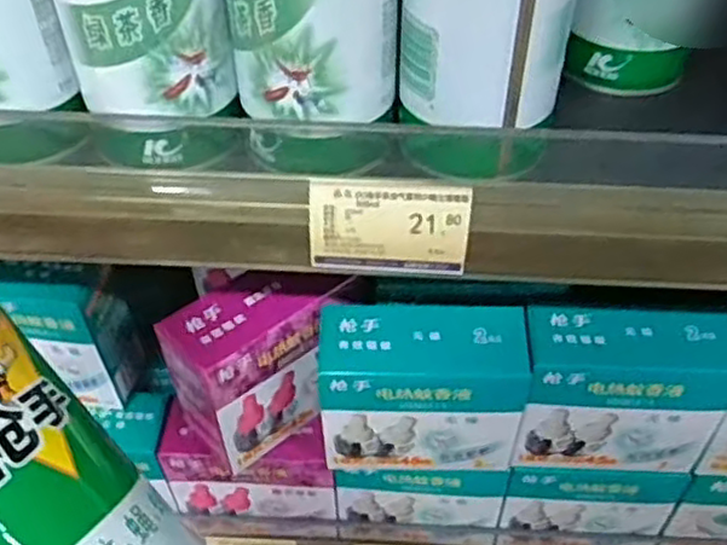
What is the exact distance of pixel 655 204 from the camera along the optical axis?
0.31m

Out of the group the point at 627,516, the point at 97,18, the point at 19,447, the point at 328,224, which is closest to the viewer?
the point at 19,447

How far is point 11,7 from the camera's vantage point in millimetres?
300

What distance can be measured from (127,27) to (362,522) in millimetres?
358

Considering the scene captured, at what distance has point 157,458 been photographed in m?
0.48

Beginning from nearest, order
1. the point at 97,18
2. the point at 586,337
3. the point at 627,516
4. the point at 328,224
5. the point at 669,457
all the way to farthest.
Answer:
the point at 97,18, the point at 328,224, the point at 586,337, the point at 669,457, the point at 627,516

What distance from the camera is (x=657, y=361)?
1.299 ft

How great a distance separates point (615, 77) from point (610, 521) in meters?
0.29

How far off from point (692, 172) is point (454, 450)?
204 mm

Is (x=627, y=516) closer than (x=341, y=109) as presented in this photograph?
No

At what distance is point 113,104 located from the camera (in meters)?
0.32

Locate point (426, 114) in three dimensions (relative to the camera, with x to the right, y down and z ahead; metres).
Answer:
(0.025, -0.061, 0.314)

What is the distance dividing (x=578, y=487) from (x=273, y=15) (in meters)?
0.34

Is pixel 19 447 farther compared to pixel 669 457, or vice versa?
pixel 669 457

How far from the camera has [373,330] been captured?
404 mm

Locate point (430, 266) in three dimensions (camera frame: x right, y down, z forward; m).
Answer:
(0.029, -0.002, 0.330)

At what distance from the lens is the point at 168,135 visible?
12.53 inches

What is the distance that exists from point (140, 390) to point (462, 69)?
1.067 ft

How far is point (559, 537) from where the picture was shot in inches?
20.31

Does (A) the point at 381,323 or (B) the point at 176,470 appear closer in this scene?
(A) the point at 381,323

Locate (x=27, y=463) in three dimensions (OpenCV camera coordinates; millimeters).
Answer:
(-95, 54, 211)

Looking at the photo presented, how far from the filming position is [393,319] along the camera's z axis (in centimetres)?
40.9

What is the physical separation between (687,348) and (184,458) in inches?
12.07
